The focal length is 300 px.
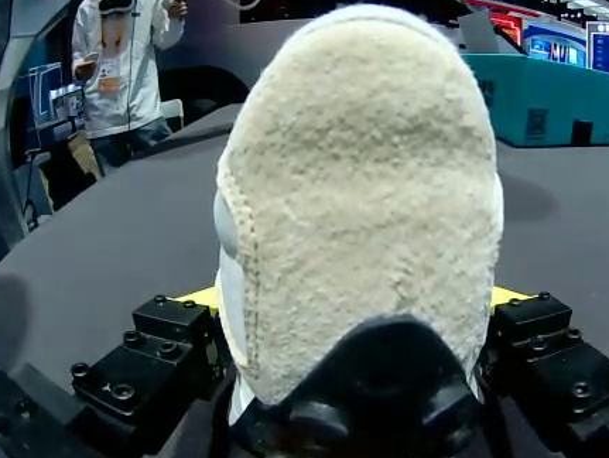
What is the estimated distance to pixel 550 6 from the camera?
334.0cm

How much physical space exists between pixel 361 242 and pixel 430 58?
38 mm

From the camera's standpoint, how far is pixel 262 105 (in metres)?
0.05

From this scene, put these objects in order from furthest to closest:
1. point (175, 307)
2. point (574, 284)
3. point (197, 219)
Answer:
point (197, 219), point (574, 284), point (175, 307)

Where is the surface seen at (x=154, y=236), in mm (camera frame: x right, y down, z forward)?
(-125, 11, 229)

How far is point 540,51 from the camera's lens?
373.6 cm

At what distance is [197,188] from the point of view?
312mm

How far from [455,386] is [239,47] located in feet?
8.93

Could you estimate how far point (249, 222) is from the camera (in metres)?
0.06

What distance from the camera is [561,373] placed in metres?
0.04

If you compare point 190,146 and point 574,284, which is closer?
point 574,284

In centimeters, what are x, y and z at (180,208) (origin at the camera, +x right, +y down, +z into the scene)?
(-12.0, -1.6, 27.2)

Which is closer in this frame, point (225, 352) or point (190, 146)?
point (225, 352)

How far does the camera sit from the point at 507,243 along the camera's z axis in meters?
0.17

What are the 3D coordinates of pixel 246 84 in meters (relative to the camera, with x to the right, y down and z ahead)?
(-0.539, -1.221, 2.350)

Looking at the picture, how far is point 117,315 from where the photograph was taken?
151mm

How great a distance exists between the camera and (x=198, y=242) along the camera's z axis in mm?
220

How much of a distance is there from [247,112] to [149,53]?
1.42 m

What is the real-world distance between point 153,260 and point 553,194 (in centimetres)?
35.8

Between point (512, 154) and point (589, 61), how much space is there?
7.39 m

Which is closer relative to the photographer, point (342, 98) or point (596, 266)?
point (342, 98)

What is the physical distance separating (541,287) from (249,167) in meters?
0.17

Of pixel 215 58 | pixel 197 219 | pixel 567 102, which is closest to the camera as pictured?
pixel 197 219
